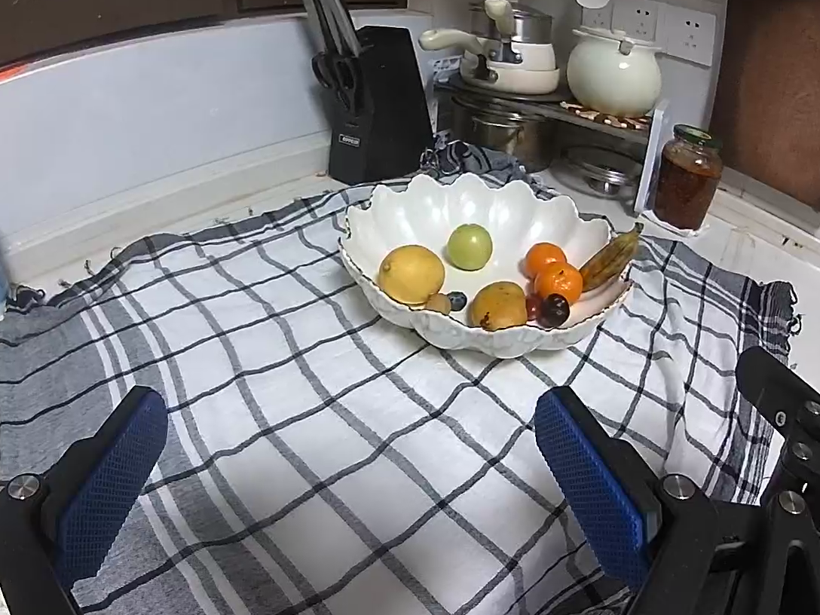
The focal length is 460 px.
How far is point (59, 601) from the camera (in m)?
0.04
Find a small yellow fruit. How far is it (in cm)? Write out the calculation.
Position in the image: (412, 269)
Edge pixels: (390, 252), (432, 294)
Apparent size = sqrt((432 - 390)**2 + (294 - 252)**2) = 59 px
Real size ~ 5.3 cm
Distance = focal length * real size / apparent size = 460 * 5.3 / 59 = 41.3 cm
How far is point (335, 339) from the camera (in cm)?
40.7
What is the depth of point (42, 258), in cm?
49.6
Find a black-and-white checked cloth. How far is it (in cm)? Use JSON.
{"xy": [349, 538], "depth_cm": 24.8}
